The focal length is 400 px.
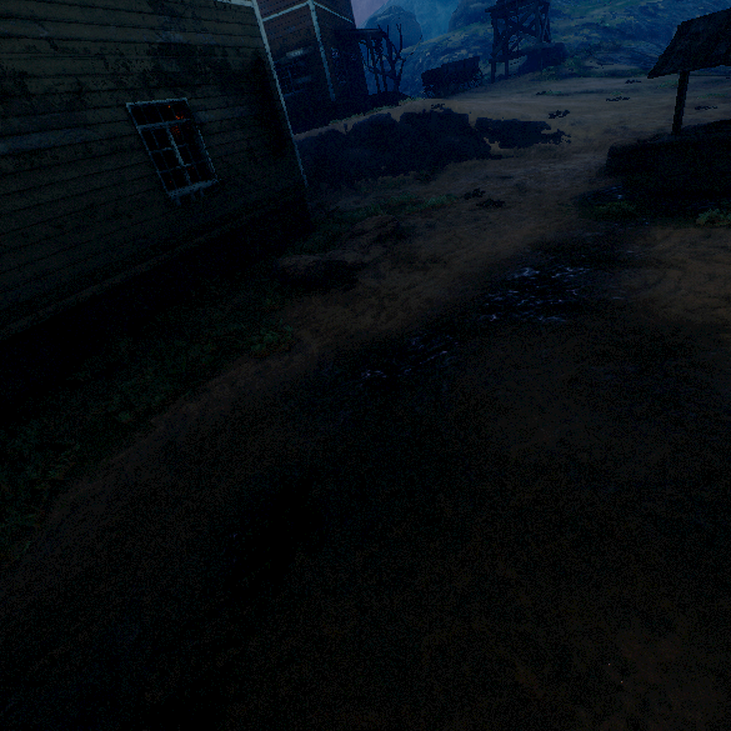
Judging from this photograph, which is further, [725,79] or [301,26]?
[301,26]

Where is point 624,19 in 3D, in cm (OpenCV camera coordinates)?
(1935, -2587, 2967)

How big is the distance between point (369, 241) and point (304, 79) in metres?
15.5

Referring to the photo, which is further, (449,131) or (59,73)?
(449,131)

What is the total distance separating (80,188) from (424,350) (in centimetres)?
587

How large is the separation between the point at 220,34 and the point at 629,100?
555 inches

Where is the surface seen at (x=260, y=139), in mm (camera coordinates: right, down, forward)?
(-2502, -5420, 9548)

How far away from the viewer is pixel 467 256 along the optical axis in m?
6.47

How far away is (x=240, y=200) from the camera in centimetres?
904

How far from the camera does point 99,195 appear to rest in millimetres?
6348

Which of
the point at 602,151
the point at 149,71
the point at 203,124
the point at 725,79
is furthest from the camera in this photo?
the point at 725,79

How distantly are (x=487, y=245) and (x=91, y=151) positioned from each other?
6.49 metres

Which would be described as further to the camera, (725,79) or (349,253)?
(725,79)

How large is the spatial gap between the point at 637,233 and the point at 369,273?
13.3 ft

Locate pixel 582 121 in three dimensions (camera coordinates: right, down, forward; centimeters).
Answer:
(702, -786, 1283)

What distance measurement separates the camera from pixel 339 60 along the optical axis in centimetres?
2176

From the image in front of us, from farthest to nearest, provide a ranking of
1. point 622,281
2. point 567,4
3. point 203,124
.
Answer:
point 567,4, point 203,124, point 622,281

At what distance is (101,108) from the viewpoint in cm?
634

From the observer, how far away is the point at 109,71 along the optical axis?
21.0 ft

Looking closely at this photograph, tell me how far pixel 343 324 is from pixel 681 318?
145 inches

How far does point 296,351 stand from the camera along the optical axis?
16.5 ft

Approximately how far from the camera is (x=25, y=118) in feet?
17.9

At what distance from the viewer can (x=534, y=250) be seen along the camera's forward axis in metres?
6.10
